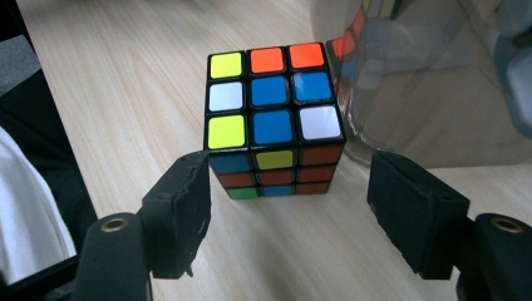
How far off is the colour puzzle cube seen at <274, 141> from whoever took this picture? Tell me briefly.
Along the camera's viewing axis, the colour puzzle cube seen at <274, 141> is 0.106 meters out.
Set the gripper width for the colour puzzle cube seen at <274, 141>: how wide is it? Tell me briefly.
The width across the colour puzzle cube seen at <274, 141> works out to 0.054 meters.
